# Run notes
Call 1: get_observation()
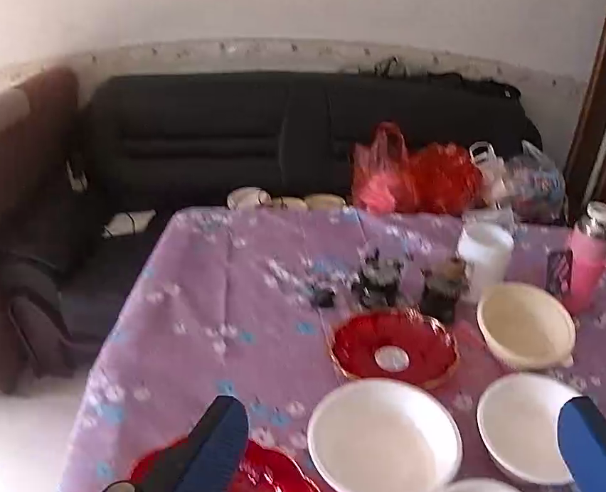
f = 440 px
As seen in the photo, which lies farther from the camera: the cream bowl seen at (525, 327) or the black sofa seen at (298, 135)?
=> black sofa
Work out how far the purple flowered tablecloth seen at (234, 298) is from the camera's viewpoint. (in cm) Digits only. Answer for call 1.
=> 65
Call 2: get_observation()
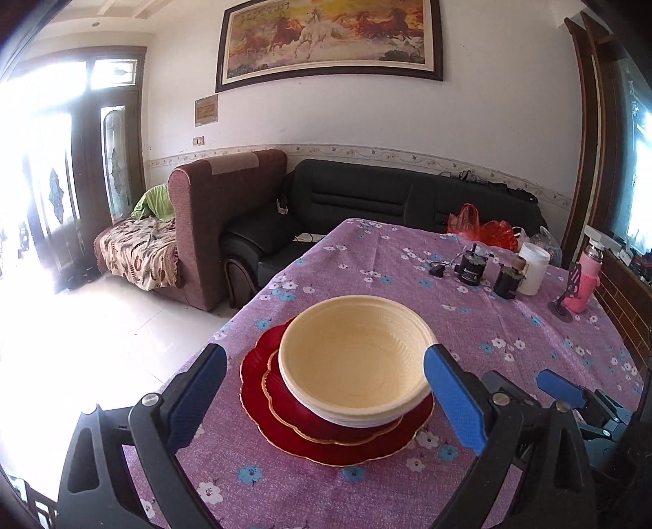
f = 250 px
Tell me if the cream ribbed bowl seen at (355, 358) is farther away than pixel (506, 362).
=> no
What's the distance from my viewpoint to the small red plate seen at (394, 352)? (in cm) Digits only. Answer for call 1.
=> 56
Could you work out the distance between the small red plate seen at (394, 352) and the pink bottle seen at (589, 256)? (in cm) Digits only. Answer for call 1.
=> 34
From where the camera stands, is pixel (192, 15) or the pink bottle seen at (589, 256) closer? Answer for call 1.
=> pink bottle seen at (589, 256)
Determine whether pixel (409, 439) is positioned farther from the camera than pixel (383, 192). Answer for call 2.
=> no
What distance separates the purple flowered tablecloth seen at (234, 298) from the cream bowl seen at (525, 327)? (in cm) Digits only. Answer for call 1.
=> 44
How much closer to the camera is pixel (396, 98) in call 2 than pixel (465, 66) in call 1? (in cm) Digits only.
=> 31
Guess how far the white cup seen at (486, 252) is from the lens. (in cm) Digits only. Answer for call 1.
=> 60
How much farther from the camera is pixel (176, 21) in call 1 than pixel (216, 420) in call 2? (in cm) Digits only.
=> 139
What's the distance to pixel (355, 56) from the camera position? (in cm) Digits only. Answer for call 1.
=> 169
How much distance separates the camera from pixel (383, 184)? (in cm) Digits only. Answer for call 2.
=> 151
